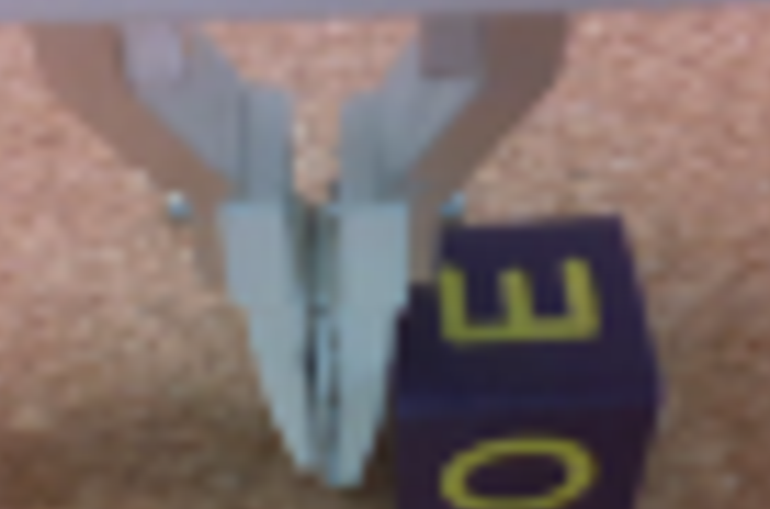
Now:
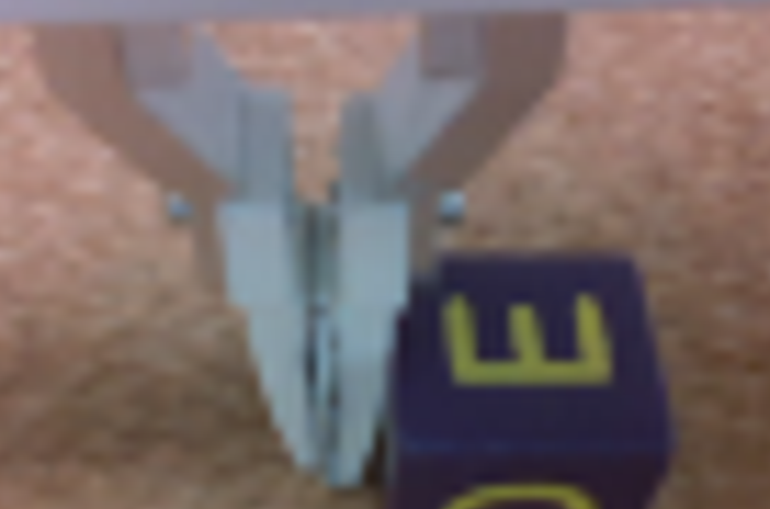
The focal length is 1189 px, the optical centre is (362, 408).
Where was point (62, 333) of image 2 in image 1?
[697, 237]
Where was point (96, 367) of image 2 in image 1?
[737, 267]
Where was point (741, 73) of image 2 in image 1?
out of view
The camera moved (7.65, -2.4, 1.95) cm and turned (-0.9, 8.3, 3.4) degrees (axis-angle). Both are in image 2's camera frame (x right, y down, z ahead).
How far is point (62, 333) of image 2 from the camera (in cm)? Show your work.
Match in image 1: (697, 237)
Lens distortion: small
Without the rotation = (697, 237) rotated by (0.9, -8.3, -3.4) degrees = (507, 209)
Parallax in x = 507 - 62 = 445 px
Pixels from centre = 507 - 362 = 145 px
Depth = (focal length * move right - pixels from centre * move ahead) / parallax = (1189 * 7.65 - 145 * 1.95) / 445 = (9095.85 - 282.75) / 445 = 8813.1 / 445 = 19.8 cm
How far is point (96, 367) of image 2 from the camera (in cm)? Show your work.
Match in image 1: (737, 267)
Lens distortion: small
Without the rotation = (737, 267) rotated by (0.9, -8.3, -3.4) degrees = (546, 237)
Parallax in x = 546 - 96 = 450 px
Pixels from centre = 546 - 362 = 184 px
Depth = (focal length * move right - pixels from centre * move ahead) / parallax = (1189 * 7.65 - 184 * 1.95) / 450 = (9095.85 - 358.8) / 450 = 8737.05 / 450 = 19.4 cm
